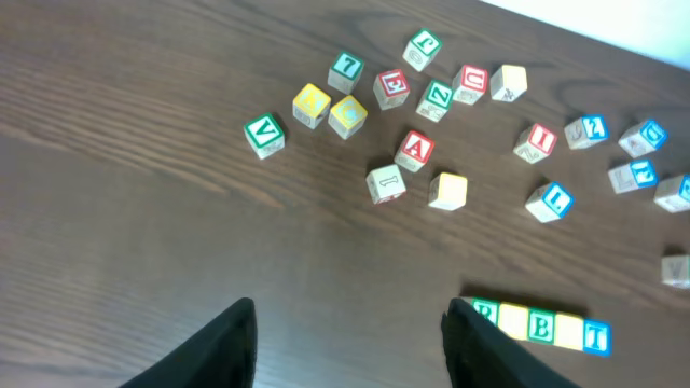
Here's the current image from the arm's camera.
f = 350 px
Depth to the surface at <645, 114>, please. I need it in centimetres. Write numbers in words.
Forty-seven centimetres
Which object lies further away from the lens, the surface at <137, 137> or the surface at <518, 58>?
The surface at <518, 58>
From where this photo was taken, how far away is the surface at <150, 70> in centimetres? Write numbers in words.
Thirty-eight centimetres
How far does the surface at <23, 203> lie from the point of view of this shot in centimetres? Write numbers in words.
Thirty-three centimetres
